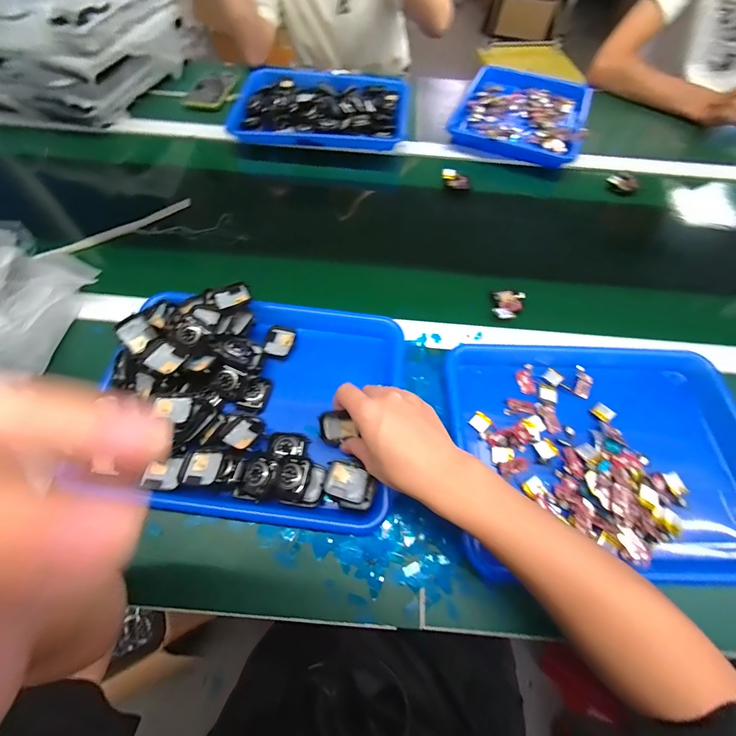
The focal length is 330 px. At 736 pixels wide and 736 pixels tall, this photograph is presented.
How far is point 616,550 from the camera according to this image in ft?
1.07

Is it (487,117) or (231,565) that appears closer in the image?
(231,565)

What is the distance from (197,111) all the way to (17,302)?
54.5 centimetres

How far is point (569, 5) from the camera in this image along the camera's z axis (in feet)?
5.75

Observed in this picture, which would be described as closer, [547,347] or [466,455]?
[466,455]

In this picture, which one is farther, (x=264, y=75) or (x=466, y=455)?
(x=264, y=75)

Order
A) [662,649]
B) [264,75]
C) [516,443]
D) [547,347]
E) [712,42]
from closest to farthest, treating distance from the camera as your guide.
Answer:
[662,649]
[516,443]
[547,347]
[264,75]
[712,42]

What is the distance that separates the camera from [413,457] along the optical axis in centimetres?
27.8

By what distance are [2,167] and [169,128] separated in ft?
1.20

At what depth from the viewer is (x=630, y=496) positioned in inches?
13.39

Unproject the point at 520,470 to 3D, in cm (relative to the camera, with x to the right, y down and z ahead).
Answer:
(16.4, 11.0, 36.0)

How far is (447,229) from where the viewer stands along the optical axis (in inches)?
25.55

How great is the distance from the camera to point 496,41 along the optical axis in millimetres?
1801

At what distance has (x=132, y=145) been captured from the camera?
0.70 metres

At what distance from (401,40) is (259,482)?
1.13m

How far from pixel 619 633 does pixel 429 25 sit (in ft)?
3.04

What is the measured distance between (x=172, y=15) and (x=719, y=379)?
1.13 metres

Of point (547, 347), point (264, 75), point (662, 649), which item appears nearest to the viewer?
point (662, 649)

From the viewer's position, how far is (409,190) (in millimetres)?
641

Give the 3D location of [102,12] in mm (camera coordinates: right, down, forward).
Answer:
(-451, -603, 567)

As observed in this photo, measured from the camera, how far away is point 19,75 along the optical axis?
602 mm

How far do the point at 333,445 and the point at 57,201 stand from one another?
85.9 centimetres

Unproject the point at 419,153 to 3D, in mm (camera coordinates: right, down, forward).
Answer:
(97, -402, 628)
